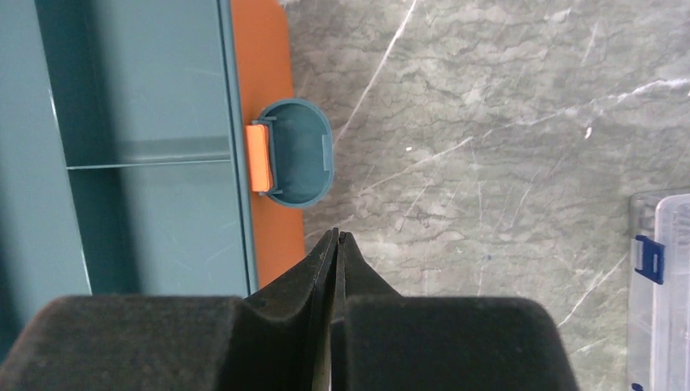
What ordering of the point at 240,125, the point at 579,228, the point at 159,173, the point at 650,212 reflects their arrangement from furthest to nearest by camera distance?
the point at 579,228 > the point at 650,212 > the point at 159,173 > the point at 240,125

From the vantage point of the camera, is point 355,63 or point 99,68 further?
point 355,63

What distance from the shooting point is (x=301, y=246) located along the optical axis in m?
0.267

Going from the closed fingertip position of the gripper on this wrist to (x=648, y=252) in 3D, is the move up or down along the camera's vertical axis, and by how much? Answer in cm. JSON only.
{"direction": "down", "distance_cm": 2.0}

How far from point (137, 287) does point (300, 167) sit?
11.4 centimetres

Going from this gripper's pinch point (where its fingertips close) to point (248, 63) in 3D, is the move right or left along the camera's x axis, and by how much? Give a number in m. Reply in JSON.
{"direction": "left", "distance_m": 0.043}

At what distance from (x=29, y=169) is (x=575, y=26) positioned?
1.101 ft

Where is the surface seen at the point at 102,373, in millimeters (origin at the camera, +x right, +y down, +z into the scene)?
(-21, 15, 29)

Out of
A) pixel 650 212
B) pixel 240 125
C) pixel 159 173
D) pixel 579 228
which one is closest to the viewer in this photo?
pixel 240 125

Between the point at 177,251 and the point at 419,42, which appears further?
the point at 419,42

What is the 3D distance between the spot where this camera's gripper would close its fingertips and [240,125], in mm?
65

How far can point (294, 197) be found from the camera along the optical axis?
0.599 feet

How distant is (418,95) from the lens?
0.256m

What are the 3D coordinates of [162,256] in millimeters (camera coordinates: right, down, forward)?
(-102, 34, 190)

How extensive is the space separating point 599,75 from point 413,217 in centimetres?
16.5

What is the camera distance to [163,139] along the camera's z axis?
0.570ft

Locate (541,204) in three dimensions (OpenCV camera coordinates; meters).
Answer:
(0.144, 0.008, 0.266)

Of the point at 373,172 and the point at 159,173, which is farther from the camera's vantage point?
the point at 373,172

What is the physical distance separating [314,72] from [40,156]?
6.60 inches

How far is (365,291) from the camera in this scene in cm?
8.3

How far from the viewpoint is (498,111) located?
255 millimetres

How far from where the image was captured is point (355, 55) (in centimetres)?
25.4

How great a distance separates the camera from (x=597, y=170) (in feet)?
0.848

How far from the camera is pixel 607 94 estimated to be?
0.815ft

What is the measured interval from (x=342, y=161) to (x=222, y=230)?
0.113 m

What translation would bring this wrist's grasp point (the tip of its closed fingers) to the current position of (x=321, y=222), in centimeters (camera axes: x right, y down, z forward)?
(-1.8, 0.4, 12.9)

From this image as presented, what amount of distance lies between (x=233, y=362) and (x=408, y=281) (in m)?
0.262
